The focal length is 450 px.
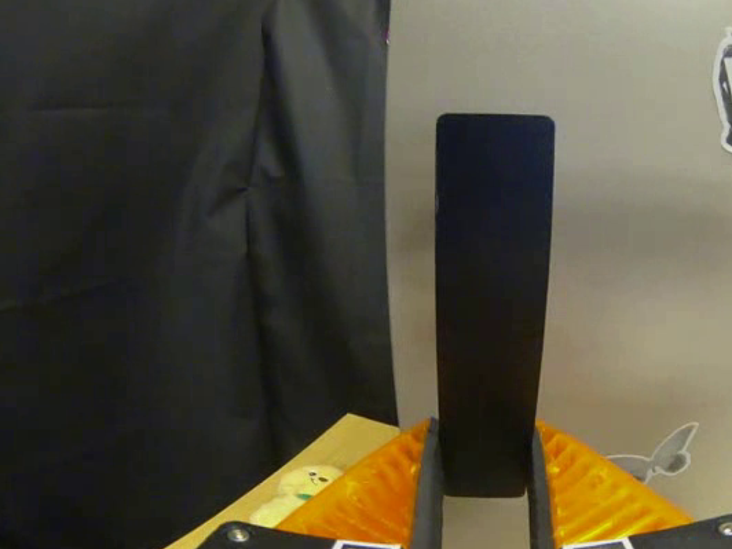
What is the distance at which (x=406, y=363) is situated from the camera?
0.167m

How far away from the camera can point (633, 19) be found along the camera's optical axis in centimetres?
11.8

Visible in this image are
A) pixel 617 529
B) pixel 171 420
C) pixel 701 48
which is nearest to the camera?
pixel 617 529

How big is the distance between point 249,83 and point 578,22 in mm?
1208

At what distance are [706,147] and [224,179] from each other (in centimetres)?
113.6

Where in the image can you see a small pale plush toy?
(297,489)

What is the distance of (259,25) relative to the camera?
114.3 cm

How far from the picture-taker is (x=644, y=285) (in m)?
0.136

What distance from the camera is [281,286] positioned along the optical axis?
1.182 meters

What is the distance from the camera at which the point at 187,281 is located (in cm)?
107.2

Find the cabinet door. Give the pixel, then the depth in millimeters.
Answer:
[701, 248], 125 millimeters

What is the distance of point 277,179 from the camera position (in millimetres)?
1145

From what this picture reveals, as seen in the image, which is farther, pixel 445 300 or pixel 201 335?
pixel 201 335

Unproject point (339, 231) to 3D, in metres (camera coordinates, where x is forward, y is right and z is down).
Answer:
(1.095, -0.068, -0.116)

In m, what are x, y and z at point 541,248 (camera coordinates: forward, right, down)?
(0.110, 0.045, -0.007)

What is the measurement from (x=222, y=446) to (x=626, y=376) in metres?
1.220

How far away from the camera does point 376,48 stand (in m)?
1.017

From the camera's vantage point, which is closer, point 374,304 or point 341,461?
point 341,461

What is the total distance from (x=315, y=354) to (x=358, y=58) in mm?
881
